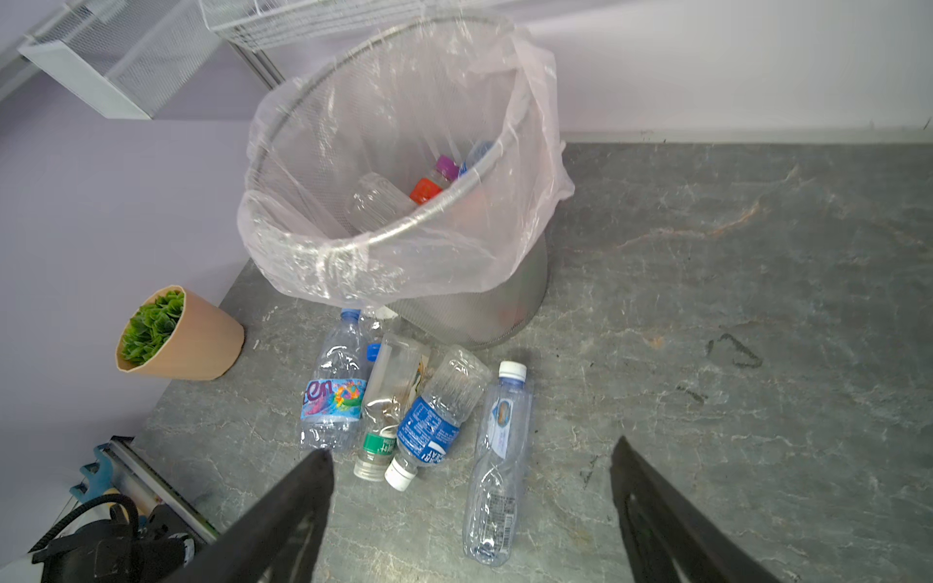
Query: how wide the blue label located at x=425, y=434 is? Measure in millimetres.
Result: 60 millimetres
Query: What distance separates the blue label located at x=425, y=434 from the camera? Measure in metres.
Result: 0.365 metres
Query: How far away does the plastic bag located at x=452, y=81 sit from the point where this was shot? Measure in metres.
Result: 0.338 metres
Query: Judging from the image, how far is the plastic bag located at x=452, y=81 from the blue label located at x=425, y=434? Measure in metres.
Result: 0.355 metres
